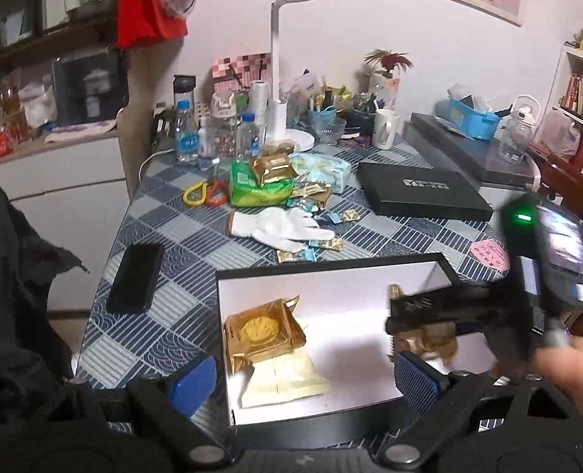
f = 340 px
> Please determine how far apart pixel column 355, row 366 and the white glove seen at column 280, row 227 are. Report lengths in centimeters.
31.9 centimeters.
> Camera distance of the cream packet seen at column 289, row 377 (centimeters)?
36.3 centimeters.
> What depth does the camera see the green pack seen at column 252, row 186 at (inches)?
27.4 inches.
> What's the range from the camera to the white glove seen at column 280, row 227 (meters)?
0.651 meters.
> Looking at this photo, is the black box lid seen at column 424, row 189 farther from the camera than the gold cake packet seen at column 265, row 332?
Yes.
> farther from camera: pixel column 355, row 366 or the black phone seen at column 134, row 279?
The black phone seen at column 134, row 279.
